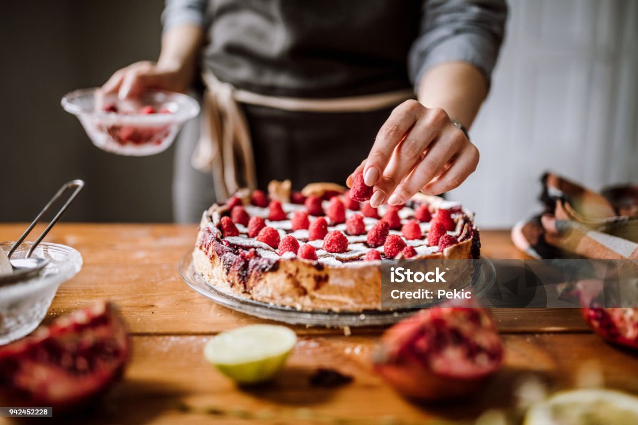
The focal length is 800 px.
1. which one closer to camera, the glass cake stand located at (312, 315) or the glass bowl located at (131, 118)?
The glass cake stand
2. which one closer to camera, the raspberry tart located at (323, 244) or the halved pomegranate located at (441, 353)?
The halved pomegranate
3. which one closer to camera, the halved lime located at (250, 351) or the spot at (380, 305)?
The halved lime located at (250, 351)
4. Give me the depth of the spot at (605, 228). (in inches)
30.2 in
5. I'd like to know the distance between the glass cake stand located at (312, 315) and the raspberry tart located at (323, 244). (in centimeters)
9.8 cm
